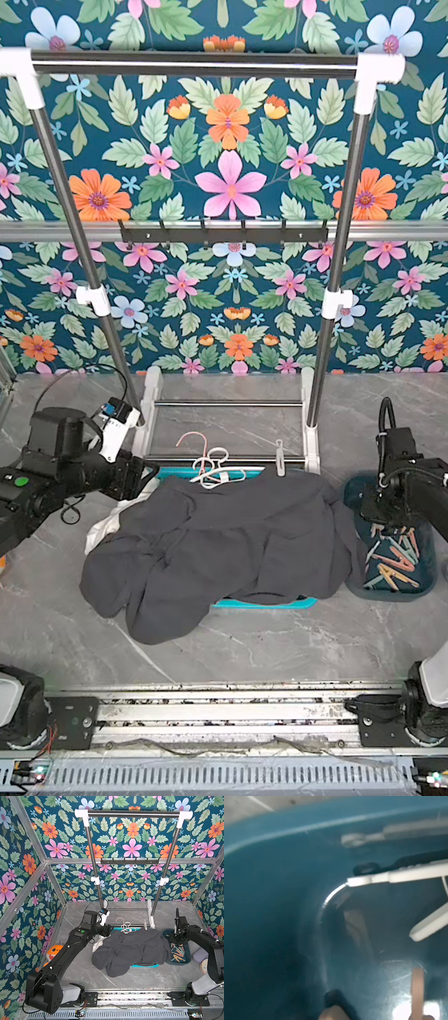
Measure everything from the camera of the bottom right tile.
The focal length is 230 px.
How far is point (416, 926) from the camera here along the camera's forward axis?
0.11 m

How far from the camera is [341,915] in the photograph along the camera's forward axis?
0.13 meters

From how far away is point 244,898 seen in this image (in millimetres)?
95

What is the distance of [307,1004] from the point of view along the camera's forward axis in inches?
5.40

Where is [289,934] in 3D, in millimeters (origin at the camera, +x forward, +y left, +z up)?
(128, 20, -12)

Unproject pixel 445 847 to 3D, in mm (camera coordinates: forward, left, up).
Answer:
(98, -49, 26)

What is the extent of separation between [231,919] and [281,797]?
0.07 meters

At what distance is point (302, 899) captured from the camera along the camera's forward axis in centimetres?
12.5

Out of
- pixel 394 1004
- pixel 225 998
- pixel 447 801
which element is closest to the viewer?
pixel 447 801

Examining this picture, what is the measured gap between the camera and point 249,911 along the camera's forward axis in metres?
0.10

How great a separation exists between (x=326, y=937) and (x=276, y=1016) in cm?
4.0

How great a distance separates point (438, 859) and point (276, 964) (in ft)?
0.29

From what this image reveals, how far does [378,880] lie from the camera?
0.370 ft

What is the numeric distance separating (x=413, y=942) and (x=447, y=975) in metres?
0.03

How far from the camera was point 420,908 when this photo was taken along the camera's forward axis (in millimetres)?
110

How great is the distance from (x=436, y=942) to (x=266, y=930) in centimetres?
7.8

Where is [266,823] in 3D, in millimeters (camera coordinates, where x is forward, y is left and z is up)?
(62, 15, 18)

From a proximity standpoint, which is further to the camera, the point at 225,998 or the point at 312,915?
the point at 312,915

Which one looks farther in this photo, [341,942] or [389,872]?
[341,942]

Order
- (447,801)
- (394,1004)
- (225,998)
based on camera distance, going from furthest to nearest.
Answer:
(394,1004)
(225,998)
(447,801)

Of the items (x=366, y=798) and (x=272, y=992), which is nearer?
(x=366, y=798)

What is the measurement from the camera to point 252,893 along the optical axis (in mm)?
96
